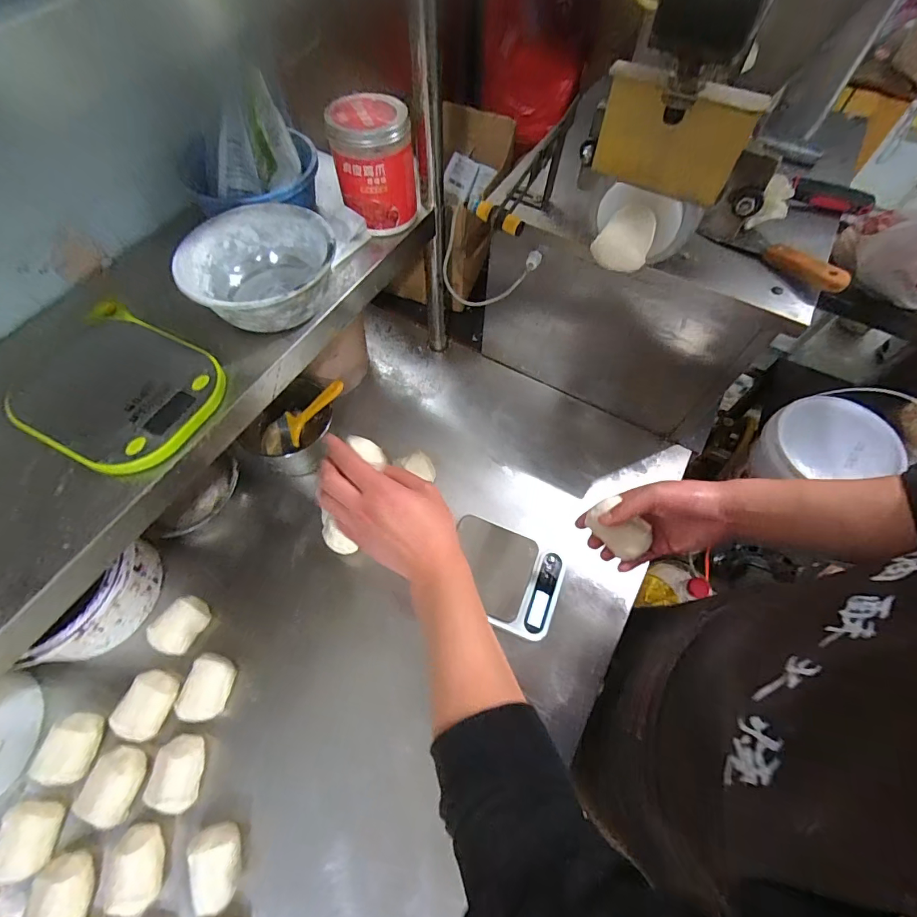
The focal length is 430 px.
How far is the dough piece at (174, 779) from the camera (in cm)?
51.1
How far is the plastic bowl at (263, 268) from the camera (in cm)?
47.9
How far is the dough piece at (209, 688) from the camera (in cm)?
57.6
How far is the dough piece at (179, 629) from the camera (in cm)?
58.4
